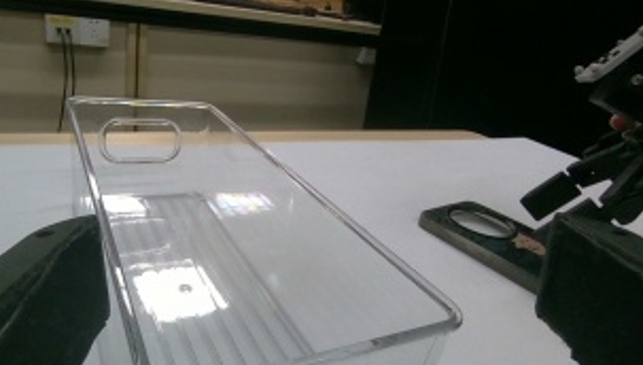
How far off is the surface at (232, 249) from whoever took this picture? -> About 0.292 m
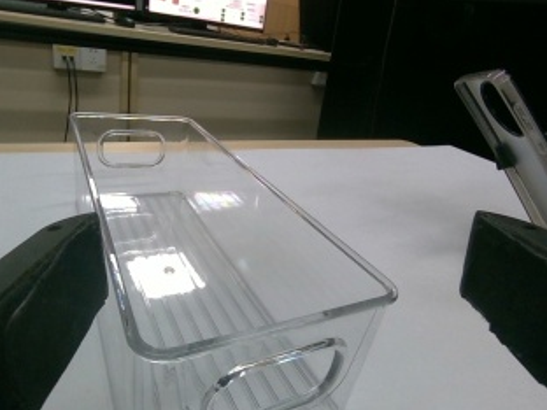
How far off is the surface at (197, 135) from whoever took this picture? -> About 0.307 m
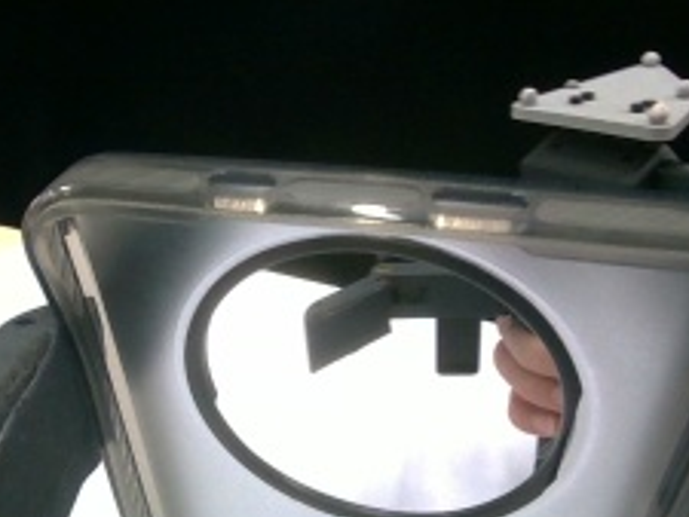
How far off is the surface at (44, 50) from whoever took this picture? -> About 1.375 m
